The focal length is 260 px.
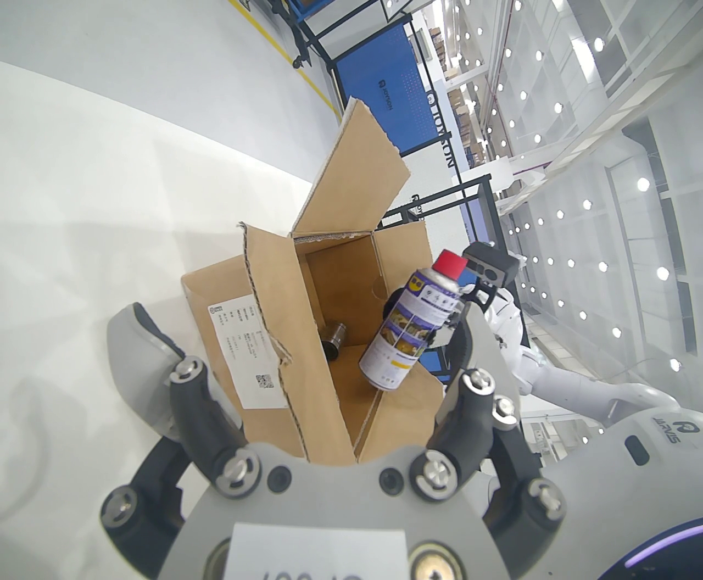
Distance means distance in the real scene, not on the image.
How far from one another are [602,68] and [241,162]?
537.8 centimetres

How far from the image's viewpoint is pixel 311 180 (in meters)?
2.183

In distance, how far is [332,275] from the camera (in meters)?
0.555

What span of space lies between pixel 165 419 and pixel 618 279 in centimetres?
608.2

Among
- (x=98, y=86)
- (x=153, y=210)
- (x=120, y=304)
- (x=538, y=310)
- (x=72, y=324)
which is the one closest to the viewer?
(x=72, y=324)

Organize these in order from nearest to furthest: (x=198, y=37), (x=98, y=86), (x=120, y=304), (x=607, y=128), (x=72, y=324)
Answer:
(x=72, y=324) → (x=120, y=304) → (x=98, y=86) → (x=198, y=37) → (x=607, y=128)

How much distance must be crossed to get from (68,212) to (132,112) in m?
0.158

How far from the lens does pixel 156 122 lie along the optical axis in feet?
1.039

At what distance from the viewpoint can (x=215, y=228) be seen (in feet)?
1.211

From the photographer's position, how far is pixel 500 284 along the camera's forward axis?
1.087 ft

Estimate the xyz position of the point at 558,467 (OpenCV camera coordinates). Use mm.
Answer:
(424, 328, 465)

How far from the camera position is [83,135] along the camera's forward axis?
0.238 m

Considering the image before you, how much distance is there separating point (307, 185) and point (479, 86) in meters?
6.233

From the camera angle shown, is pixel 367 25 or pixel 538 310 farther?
pixel 538 310

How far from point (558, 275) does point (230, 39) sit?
6467 mm

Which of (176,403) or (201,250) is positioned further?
(201,250)

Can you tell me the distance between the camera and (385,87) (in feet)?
9.809

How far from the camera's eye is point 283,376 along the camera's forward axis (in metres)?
0.181

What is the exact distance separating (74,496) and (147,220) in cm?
26.1

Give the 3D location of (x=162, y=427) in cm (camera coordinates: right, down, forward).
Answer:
(-5.4, 4.1, 7.9)

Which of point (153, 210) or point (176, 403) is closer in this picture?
point (176, 403)

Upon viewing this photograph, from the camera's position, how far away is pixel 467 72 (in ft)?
14.816

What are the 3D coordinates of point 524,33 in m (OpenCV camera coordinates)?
(2.927, -4.070, 3.656)
